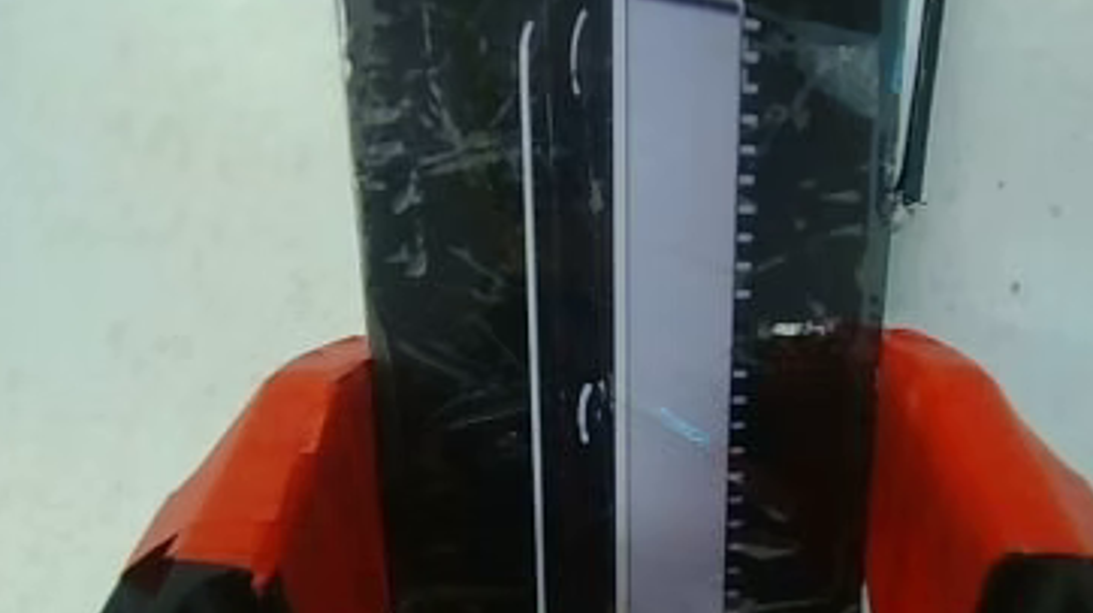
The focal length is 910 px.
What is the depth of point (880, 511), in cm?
10.9
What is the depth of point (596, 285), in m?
0.100
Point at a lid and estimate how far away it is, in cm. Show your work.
Pixel: (626, 46)
Edges: (364, 244), (883, 251)
Size in pixels = √((883 - 364)² + (251 - 244)²) = 519 px
Physical size ≈ 5.7 cm
Distance from the camera = focal length × physical size / size in pixels = 910 × 5.7 / 519 = 10.0 cm
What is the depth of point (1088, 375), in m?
0.152
